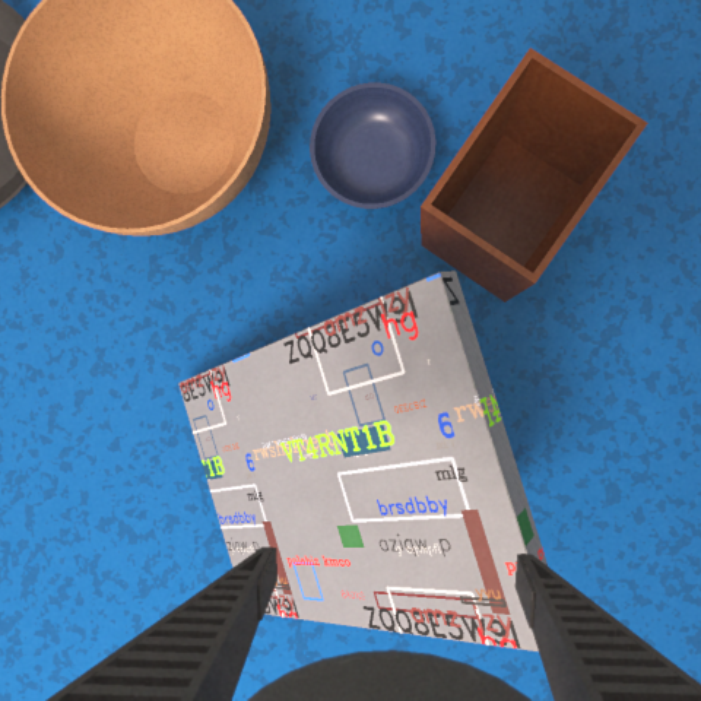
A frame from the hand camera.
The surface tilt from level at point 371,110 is 46°.
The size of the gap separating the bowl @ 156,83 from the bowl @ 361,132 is 2.7 centimeters.
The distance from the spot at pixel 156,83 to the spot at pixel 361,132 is 14.6 centimeters.
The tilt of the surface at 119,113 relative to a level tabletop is 40°.
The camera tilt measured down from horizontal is 82°.
